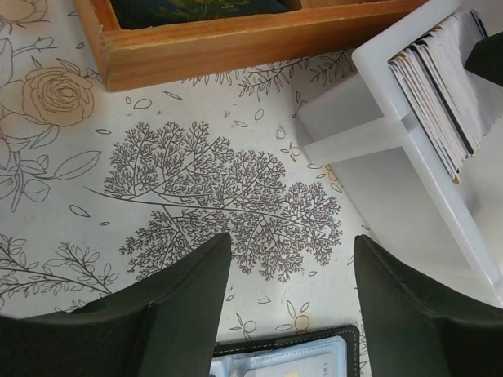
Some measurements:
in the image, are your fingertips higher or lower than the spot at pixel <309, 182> lower
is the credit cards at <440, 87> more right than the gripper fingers yes
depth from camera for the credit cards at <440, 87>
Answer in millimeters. 145 mm
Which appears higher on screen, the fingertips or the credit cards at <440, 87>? the credit cards at <440, 87>
